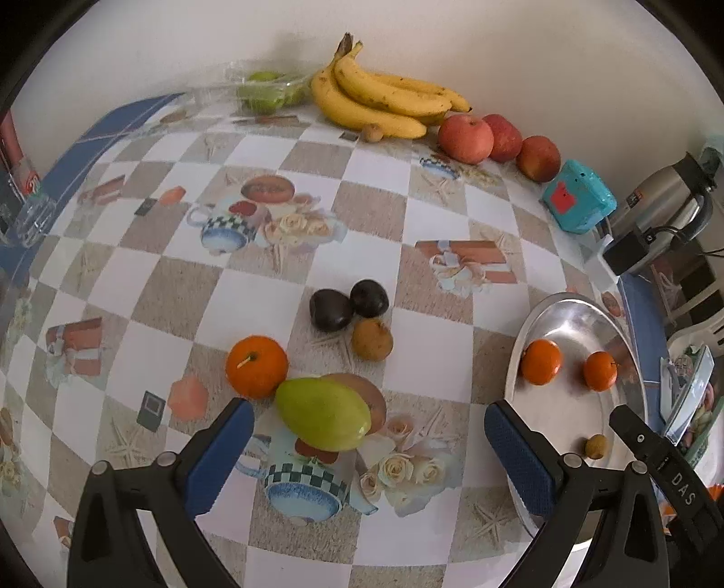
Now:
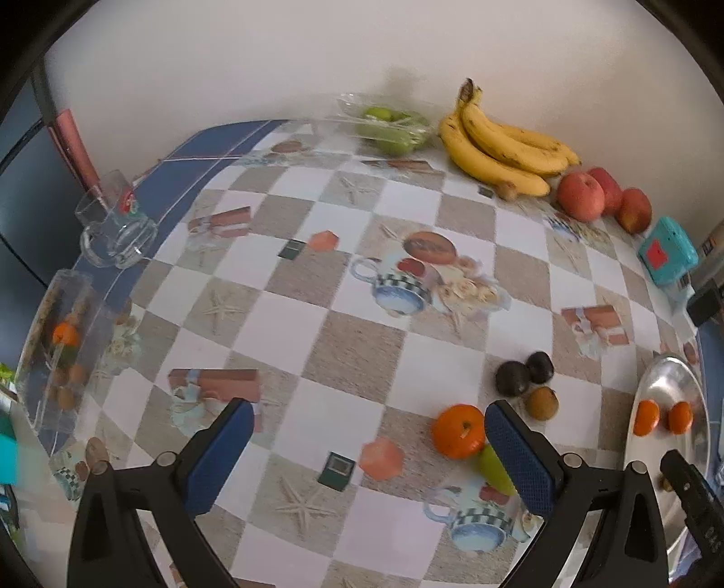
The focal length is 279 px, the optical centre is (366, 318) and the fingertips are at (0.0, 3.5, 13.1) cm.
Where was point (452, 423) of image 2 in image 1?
[240, 354]
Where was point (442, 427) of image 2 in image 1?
[232, 359]
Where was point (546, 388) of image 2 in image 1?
[375, 321]
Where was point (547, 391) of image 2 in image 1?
[374, 323]
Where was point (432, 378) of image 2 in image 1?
[242, 313]
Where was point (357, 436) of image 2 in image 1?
[169, 376]
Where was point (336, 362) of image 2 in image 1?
[158, 303]
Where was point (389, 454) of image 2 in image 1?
[194, 393]
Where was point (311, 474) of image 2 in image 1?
[133, 414]
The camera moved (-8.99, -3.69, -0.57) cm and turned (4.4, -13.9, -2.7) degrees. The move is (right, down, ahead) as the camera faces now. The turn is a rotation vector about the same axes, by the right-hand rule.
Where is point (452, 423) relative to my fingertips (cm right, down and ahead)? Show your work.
Match in image 1: (240, 354)
Lens distortion: too large to triangulate
Depth ~ 15.8 cm
Right of the camera ~ 5.3 cm
Down from the camera ~ 6.5 cm
Offset = (right, down, depth) - fingertips = (5.3, 6.5, 15.8) - (0.0, 3.5, 13.1) = (5.3, 3.0, 2.7) cm
Would the fingertips close on that exact spot? no
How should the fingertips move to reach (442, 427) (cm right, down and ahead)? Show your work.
Match in image 1: (232, 359)
Lens distortion: too large to triangulate
Depth ~ 16.1 cm
Right of the camera ~ 4.7 cm
Down from the camera ~ 6.8 cm
Offset = (right, down, depth) - fingertips = (4.7, 6.8, 16.1) - (0.0, 3.5, 13.1) = (4.7, 3.3, 3.0) cm
Would the fingertips close on that exact spot? no
